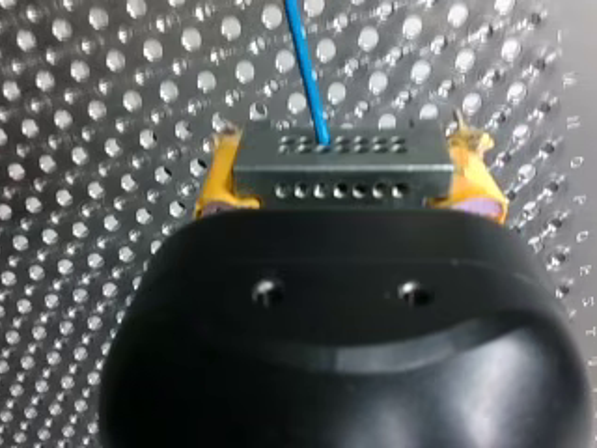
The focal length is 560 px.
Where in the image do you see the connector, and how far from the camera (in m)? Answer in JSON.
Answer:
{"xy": [344, 155], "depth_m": 0.123}

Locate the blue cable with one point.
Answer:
(305,56)

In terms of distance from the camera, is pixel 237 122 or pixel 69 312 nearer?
pixel 237 122

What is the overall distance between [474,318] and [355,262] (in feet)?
0.063

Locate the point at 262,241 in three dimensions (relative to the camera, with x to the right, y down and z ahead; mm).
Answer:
(-6, 3, 88)

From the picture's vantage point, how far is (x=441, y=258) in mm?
82

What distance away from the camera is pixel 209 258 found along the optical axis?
3.37 inches

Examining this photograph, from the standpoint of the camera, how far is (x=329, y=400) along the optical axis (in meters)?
0.067

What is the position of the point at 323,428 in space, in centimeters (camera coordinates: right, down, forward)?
(0.3, 2.4, 6.7)

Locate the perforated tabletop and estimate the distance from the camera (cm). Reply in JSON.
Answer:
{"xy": [40, 140], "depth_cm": 30.4}

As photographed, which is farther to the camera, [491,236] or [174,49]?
[174,49]

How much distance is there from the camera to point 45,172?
1.023 feet

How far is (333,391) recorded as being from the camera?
67mm

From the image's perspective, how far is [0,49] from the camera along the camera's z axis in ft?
0.937

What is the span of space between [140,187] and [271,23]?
0.372 feet

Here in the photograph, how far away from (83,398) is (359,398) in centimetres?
36.4

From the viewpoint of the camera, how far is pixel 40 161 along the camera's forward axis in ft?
1.014

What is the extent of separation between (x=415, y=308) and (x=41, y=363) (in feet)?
1.185

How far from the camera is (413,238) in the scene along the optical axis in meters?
0.087

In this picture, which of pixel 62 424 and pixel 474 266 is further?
pixel 62 424
